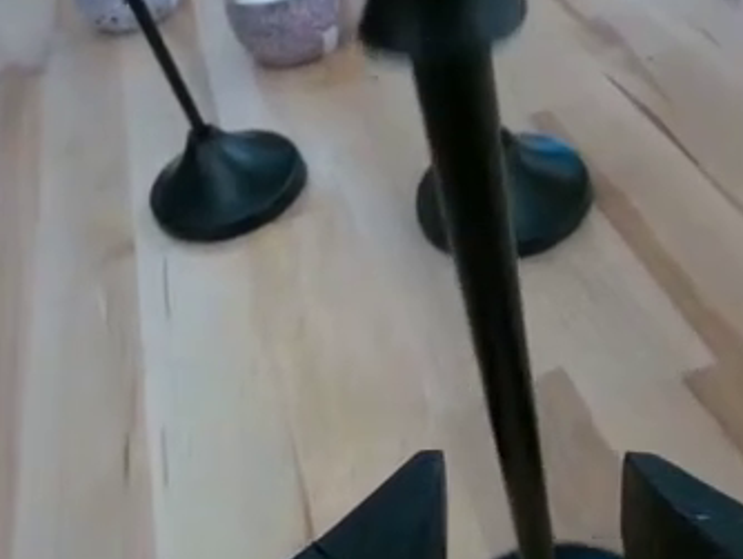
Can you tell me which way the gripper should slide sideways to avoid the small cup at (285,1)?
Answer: right
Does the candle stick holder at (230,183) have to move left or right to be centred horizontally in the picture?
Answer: right
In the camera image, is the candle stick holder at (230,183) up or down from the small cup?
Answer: down
